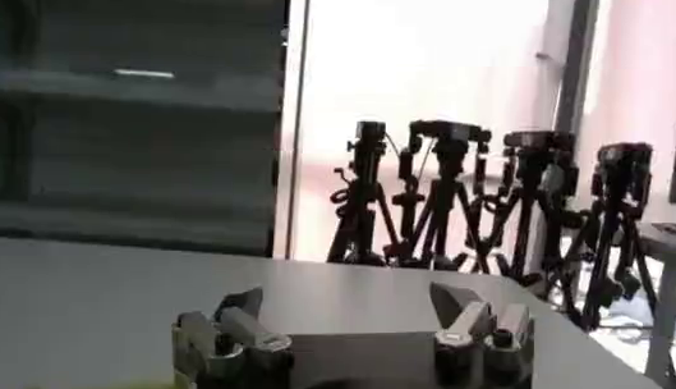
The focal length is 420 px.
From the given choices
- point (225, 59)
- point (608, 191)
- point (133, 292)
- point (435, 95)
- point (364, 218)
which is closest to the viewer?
point (133, 292)

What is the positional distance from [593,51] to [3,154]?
2128 millimetres

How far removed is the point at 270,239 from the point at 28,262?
0.517 metres

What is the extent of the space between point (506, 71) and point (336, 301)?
145.7 centimetres

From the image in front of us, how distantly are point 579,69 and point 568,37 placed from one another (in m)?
0.138

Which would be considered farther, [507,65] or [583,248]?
[507,65]

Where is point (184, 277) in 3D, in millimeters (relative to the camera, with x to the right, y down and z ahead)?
(-207, 112, 569)

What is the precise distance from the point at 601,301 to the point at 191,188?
54.34 inches

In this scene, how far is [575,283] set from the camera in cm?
136.0

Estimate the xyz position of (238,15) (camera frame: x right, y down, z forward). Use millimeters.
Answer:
(-339, -603, 1453)

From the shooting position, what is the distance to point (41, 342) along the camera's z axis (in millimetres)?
369

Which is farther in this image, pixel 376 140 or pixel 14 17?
pixel 14 17

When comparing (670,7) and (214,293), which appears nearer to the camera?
(214,293)

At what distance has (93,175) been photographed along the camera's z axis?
145.5 cm

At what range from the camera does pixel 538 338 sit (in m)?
0.466

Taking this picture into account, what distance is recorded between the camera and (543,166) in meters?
1.293

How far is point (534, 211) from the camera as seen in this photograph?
1323 millimetres

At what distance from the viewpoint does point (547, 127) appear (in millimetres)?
1716

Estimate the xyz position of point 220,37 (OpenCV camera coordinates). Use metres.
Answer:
(-0.402, -0.533, 1.460)

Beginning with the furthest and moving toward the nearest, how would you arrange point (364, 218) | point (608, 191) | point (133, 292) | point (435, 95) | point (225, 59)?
point (435, 95), point (225, 59), point (608, 191), point (364, 218), point (133, 292)

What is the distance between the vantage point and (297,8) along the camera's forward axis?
110.7cm

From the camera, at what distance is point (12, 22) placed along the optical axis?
4.449ft

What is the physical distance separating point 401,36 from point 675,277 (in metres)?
1.190
